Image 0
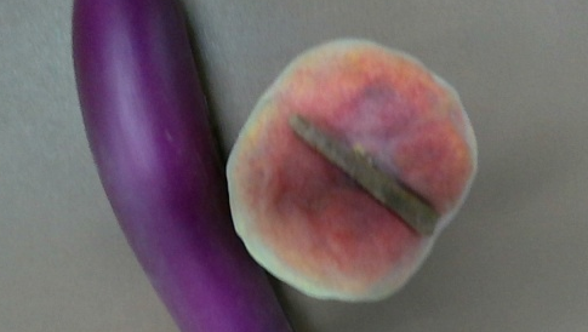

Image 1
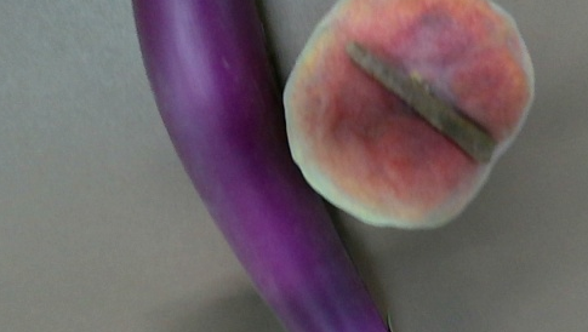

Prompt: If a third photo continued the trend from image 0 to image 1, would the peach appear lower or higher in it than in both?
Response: Higher

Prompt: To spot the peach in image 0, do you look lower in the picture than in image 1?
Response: Yes

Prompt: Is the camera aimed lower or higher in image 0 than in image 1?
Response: Higher

